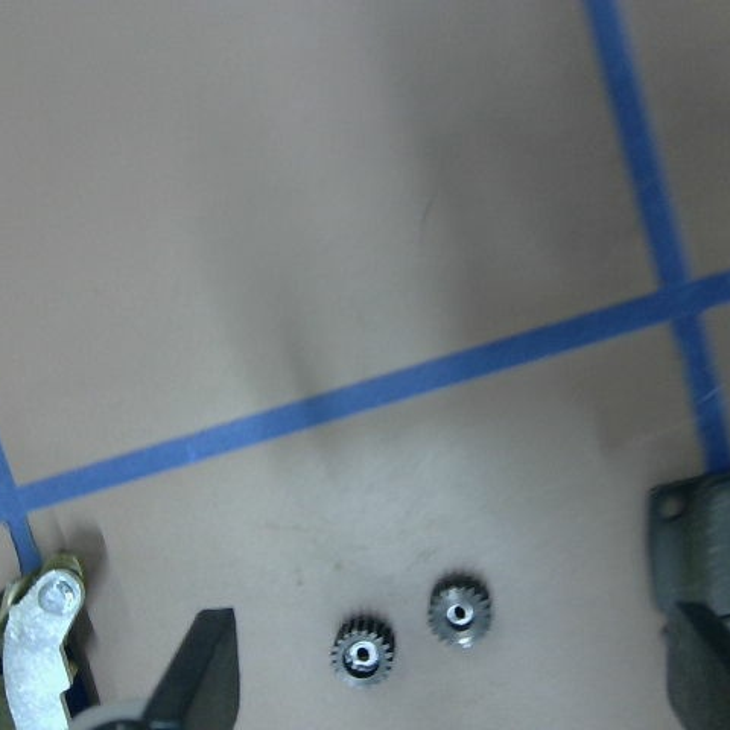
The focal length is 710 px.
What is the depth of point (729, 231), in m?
0.23
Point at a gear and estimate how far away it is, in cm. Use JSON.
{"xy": [364, 650], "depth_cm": 25.5}
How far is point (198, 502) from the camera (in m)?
0.26
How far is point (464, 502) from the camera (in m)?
0.25
